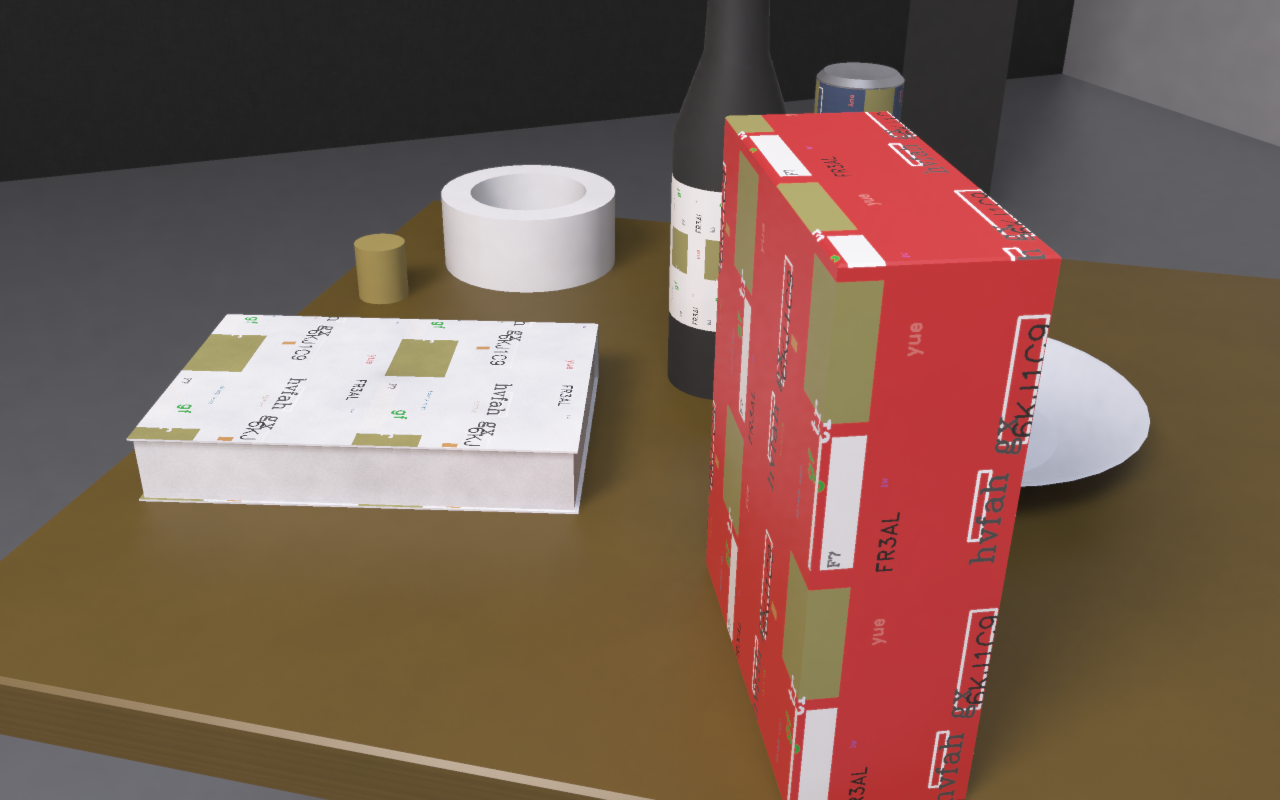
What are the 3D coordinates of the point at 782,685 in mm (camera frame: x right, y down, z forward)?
(46, 93, 409)

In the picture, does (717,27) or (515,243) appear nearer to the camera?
(717,27)

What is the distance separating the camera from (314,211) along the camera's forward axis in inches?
118.14

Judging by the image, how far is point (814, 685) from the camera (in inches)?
15.22

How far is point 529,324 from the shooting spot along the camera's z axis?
67.6cm

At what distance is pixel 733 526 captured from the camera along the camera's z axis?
47.4 cm

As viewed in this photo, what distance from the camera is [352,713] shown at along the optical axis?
0.45 m

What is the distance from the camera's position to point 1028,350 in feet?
1.12

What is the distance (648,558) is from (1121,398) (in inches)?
10.42

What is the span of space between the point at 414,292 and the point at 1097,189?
2.79m

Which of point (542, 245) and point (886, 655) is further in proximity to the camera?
point (542, 245)

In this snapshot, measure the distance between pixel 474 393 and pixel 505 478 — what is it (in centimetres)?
5.7

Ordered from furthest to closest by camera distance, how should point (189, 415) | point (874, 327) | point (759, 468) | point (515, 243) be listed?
1. point (515, 243)
2. point (189, 415)
3. point (759, 468)
4. point (874, 327)

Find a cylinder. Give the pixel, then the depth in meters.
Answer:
(381, 268), 0.769 meters

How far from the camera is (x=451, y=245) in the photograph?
0.81 metres

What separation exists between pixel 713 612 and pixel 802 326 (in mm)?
184

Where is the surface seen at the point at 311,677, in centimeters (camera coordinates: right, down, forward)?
(-12.3, 10.4, 47.1)

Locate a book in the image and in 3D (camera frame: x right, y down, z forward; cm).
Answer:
[377,415], at (-12.2, 0.7, 58.4)

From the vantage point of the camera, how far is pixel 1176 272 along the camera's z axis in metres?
0.84
